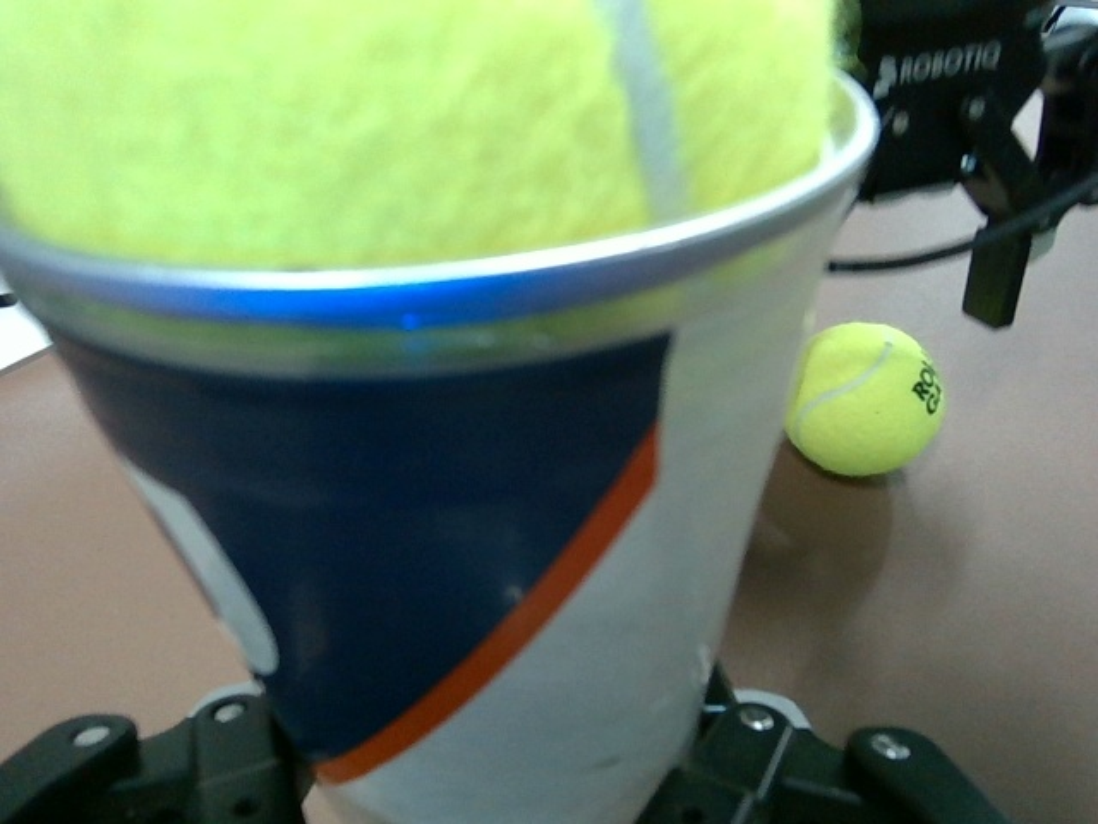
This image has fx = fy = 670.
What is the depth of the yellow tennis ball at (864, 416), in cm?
28.9
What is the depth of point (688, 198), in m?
0.068
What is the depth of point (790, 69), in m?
0.062
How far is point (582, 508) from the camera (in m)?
0.075
